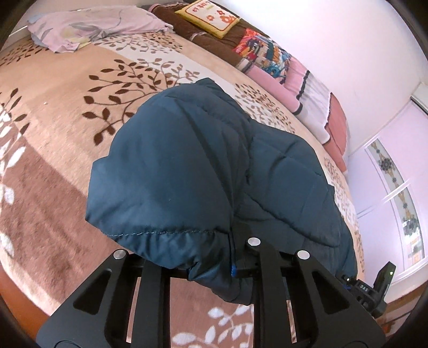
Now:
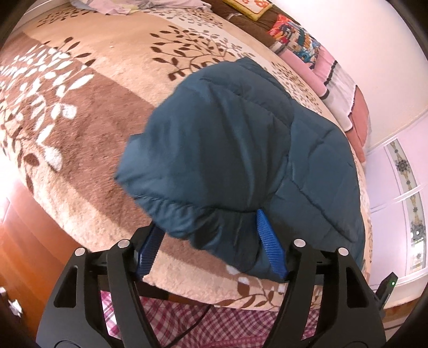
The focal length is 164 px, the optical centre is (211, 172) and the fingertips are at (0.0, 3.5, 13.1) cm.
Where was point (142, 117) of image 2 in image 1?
[65, 203]
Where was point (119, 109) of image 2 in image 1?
[45, 194]
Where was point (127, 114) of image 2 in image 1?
[52, 199]
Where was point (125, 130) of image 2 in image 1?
[52, 219]
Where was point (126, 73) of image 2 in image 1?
[52, 143]
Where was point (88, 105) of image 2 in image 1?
[21, 189]
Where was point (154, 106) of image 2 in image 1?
[75, 186]
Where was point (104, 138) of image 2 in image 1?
[38, 227]
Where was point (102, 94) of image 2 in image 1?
[31, 175]
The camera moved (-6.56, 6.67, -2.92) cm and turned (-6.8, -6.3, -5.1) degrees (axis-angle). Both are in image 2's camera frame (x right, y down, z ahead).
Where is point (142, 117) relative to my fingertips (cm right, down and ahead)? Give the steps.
Match in image 1: (65, 203)
Lens distortion: too large to triangulate
Estimated depth ≈ 16.9 cm
Right of the camera ≈ -7.9 cm
Down from the camera ≈ -6.3 cm
Offset = (right, down, depth) − fingertips = (-7.9, -6.3, 16.9) − (0.0, 3.5, 13.1) = (-7.9, -9.8, 3.8) cm
Would closing now pinch that exact spot? no
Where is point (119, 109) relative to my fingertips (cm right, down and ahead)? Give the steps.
Match in image 1: (45, 194)
Lens distortion: too large to triangulate
Estimated depth ≈ 15.8 cm
Right of the camera ≈ -10.6 cm
Down from the camera ≈ -7.3 cm
Offset = (right, down, depth) − fingertips = (-10.6, -7.3, 15.8) − (0.0, 3.5, 13.1) = (-10.6, -10.8, 2.7) cm
Would closing now pinch that exact spot? no
